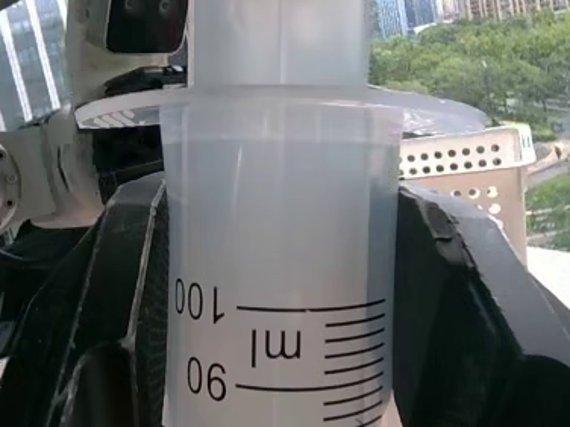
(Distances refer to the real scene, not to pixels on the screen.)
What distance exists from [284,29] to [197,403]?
0.053m

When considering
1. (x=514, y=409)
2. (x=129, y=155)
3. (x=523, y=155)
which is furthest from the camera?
(x=523, y=155)

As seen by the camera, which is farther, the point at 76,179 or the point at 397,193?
the point at 76,179

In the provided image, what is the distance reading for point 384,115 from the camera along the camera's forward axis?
82 millimetres

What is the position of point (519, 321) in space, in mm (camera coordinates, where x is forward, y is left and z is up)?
(65, -23, -11)

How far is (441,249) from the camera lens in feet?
0.249

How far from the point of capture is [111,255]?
0.071m

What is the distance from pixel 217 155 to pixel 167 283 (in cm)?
2.0

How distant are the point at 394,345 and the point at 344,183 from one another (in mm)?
26

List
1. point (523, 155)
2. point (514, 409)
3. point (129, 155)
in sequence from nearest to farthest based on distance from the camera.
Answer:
point (514, 409)
point (129, 155)
point (523, 155)

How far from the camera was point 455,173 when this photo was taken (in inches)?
18.48

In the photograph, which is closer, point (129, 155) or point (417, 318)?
point (417, 318)

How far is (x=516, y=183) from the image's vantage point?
0.479 meters

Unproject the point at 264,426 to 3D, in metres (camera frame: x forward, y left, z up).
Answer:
(0.081, 0.003, -0.028)

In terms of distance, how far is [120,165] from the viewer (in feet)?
0.774

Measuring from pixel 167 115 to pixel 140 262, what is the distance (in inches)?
0.90

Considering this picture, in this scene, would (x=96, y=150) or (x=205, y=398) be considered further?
(x=96, y=150)

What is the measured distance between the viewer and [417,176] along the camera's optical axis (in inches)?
18.95

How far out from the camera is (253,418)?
8.2 cm

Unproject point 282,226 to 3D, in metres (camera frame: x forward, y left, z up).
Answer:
(0.079, 0.000, -0.002)

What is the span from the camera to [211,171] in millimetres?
80

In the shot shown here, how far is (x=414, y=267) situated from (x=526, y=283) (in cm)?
1.6

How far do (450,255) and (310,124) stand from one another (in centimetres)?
2.3
